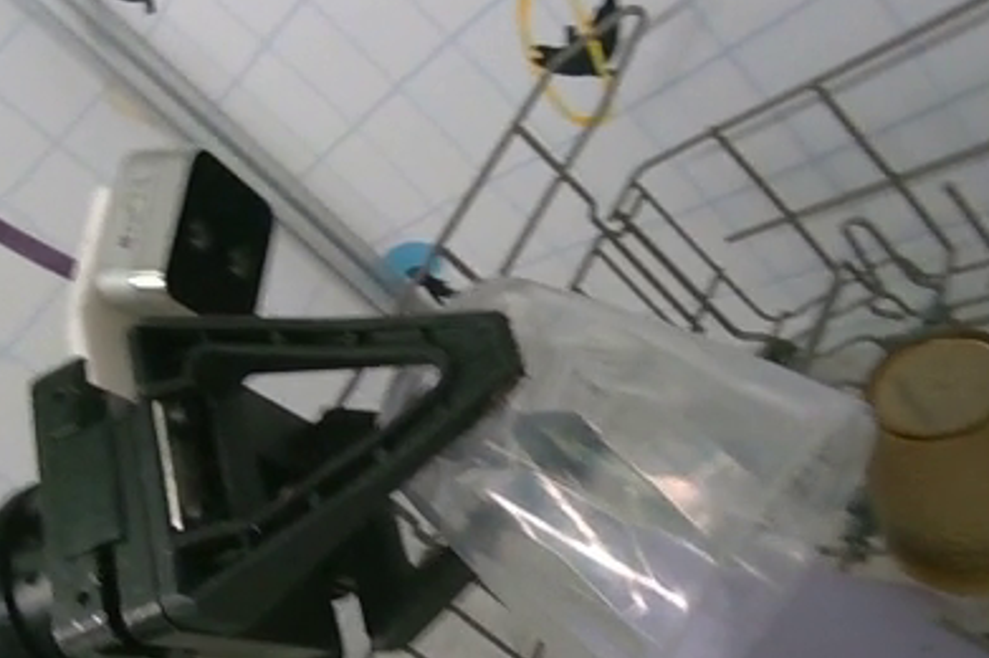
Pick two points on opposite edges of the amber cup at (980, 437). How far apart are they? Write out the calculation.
Physical size ≈ 9.1 cm
Edge pixels: (978, 332), (984, 592)
Apparent size = √((984 - 978)² + (592 - 332)²) = 260 px
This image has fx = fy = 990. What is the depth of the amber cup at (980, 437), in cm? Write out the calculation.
Distance = focal length × physical size / apparent size = 990 × 9.1 / 260 = 34.6 cm
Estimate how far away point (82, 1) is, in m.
0.775
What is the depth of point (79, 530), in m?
0.199
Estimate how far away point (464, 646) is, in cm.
70.6
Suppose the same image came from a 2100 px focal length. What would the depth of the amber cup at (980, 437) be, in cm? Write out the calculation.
Distance = focal length × physical size / apparent size = 2100 × 9.1 / 260 = 73.5 cm
